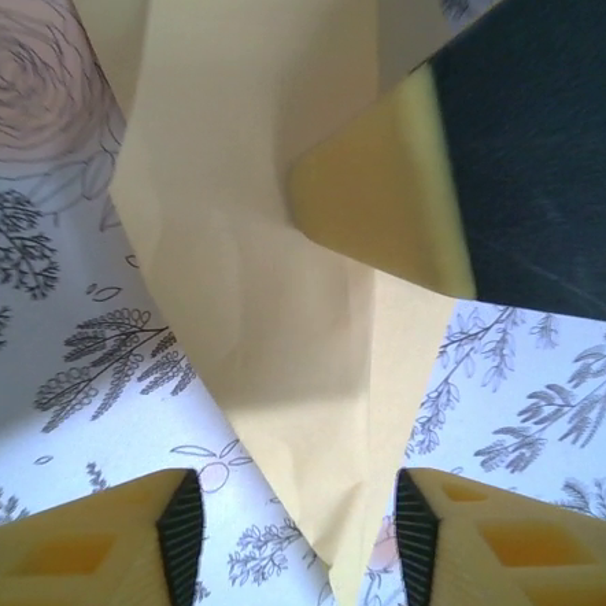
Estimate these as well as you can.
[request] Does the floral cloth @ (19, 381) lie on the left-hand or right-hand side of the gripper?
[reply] Left.
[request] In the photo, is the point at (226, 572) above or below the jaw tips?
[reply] Below.
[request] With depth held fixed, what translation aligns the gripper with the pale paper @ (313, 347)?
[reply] Right by 0.4 centimetres and up by 0.1 centimetres.
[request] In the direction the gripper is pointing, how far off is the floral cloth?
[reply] 2.6 centimetres.
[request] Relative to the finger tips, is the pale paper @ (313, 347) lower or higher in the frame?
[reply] Higher.
